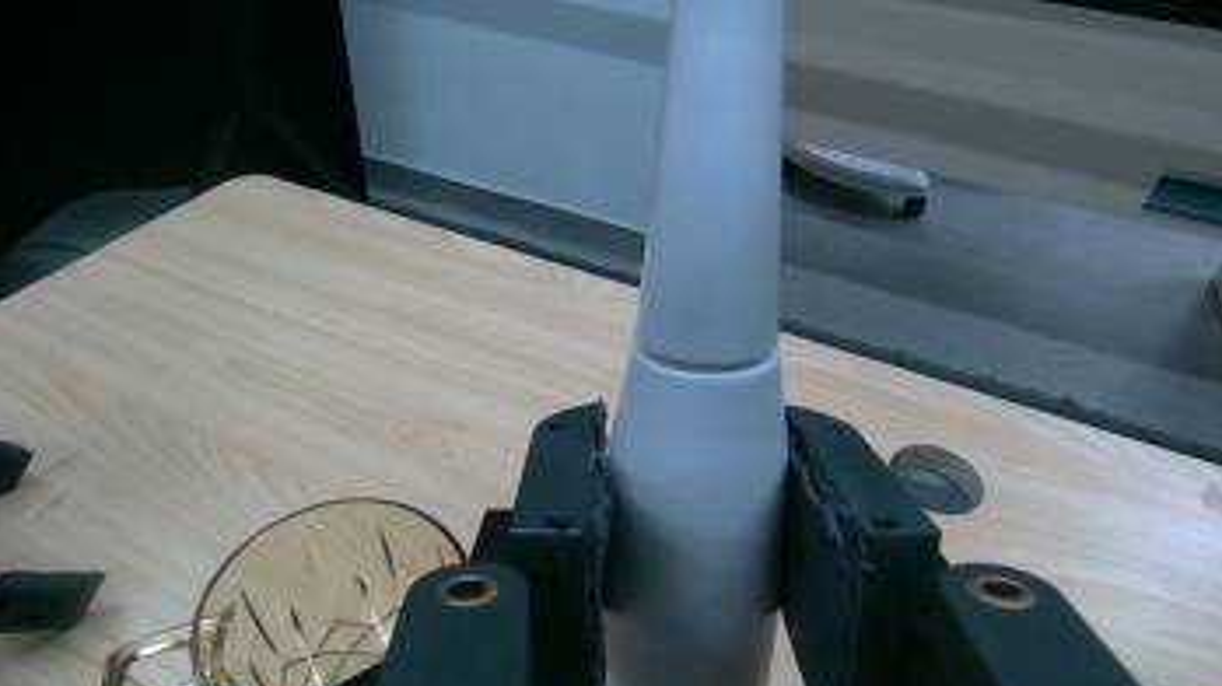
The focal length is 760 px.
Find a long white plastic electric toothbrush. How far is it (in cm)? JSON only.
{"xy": [698, 453], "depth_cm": 8.5}
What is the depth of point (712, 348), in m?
0.08
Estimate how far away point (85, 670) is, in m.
0.30
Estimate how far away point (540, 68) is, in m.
1.46
